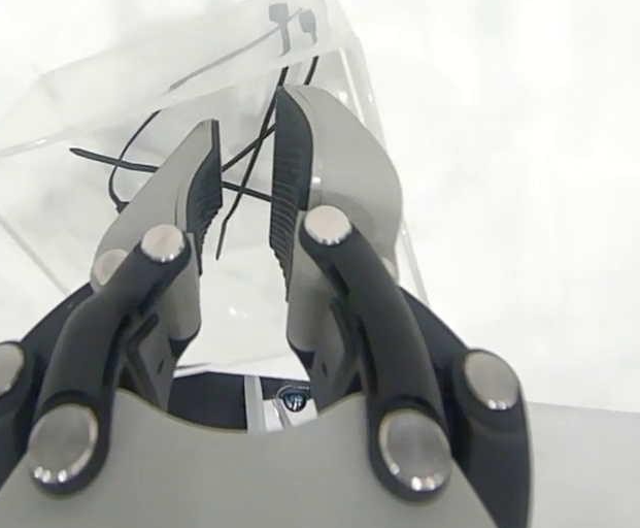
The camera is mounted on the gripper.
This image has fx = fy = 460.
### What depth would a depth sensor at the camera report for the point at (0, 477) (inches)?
2.5 in

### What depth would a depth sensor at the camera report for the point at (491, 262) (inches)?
7.8 in

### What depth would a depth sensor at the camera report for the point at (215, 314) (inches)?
8.4 in

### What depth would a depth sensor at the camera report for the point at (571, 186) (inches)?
6.8 in

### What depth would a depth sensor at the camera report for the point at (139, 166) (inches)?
5.6 in

